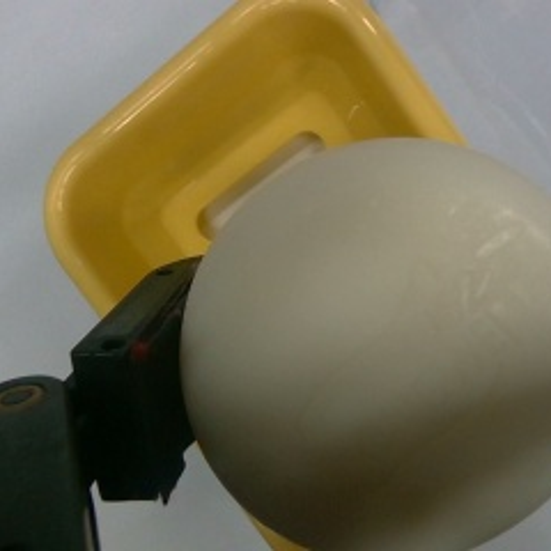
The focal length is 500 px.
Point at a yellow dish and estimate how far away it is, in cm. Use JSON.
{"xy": [292, 83], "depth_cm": 12.9}
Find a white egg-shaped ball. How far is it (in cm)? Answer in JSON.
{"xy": [398, 352], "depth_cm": 6.6}
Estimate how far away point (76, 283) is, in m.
0.118
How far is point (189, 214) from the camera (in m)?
0.141
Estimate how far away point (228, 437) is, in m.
0.073
